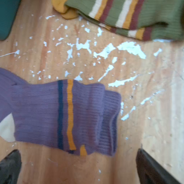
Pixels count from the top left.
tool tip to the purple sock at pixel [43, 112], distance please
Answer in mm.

119

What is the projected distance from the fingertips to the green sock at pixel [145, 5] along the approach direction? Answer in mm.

123

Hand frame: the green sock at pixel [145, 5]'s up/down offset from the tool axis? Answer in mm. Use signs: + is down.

-104

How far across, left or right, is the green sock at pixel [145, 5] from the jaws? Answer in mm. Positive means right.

+92

